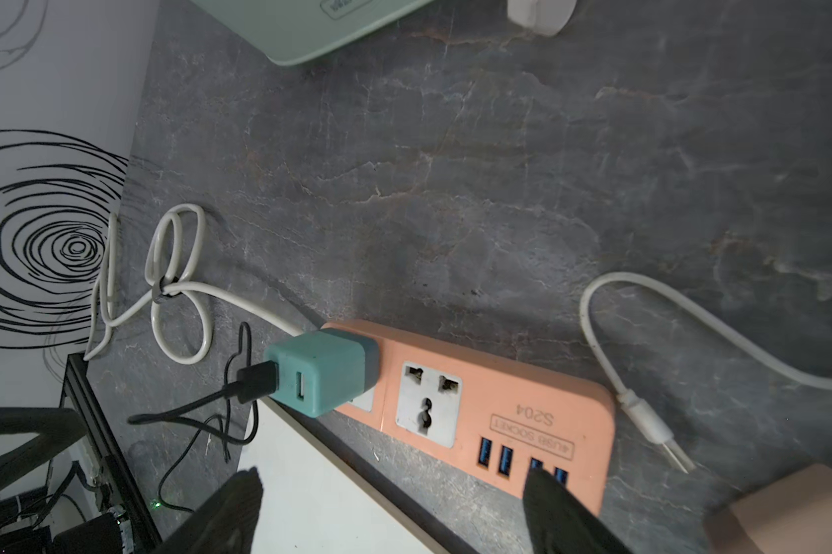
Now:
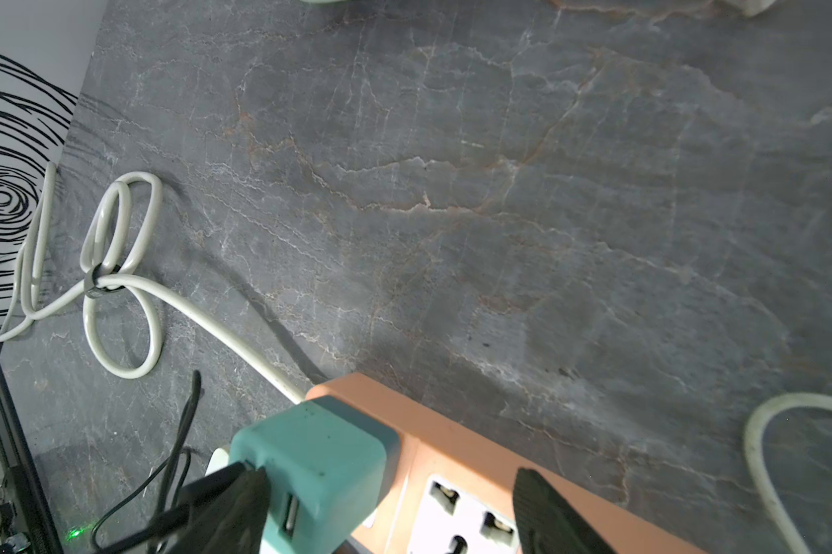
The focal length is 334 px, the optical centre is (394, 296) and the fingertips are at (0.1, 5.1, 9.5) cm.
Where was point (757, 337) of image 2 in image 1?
[582, 243]
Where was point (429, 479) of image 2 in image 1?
[403, 365]
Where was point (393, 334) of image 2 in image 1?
[366, 291]
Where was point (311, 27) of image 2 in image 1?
[290, 80]
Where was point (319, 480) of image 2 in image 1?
[314, 361]
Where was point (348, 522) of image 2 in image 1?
[341, 390]
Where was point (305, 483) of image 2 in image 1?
[306, 365]
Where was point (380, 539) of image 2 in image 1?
[378, 417]
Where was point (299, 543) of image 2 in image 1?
[308, 400]
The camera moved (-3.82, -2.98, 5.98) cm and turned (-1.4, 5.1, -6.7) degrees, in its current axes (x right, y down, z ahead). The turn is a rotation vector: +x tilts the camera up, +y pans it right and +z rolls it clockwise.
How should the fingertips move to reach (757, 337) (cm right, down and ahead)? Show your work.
Match in image 1: (582, 243)
Lens distortion: small
Without the rotation = (582, 243) rotated by (1.4, -5.1, 6.7) degrees = (550, 257)
Shift in x = 550 − 757 = -207 px
Pixels from centre = 550 − 394 = 156 px
Depth = (focal length × move right − pixels from centre × move ahead) / shift = (334 × (-3.82) − 156 × 5.98) / (-207) = (-1275.88 − 932.88) / (-207) = -2208.76 / (-207) = 10.7 cm
Right of the camera = (x − centre x) × depth / focal length = (757 − 394) × 10.7 / 334 = 11.6 cm
Down from the camera = (y − centre y) × depth / focal length = (337 − 296) × 10.7 / 334 = 1.3 cm
From the fingertips = (right, down, depth) − fingertips = (11.6, 1.3, 10.7) − (0.1, 5.1, 9.5) = (11.5, -3.8, 1.2) cm
If I closed now, would that point be between the fingertips? no
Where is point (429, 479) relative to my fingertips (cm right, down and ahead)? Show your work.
Match in image 1: (403, 365)
Lens distortion: small
Without the rotation = (403, 365) rotated by (1.4, -5.1, 6.7) degrees = (366, 356)
Shift in y = 356 − 479 = -123 px
Pixels from centre = 356 − 296 = 60 px
Depth = (focal length × move down − pixels from centre × move ahead) / shift = (334 × (-2.98) − 60 × 5.98) / (-123) = (-995.32 − 358.8) / (-123) = -1354.12 / (-123) = 11.0 cm
Right of the camera ≈ 1.2 cm
Down from the camera ≈ 5.6 cm
From the fingertips = (right, down, depth) − fingertips = (1.2, 5.6, 11.0) − (0.1, 5.1, 9.5) = (1.1, 0.5, 1.5) cm
If I closed now, would that point be between the fingertips? maybe
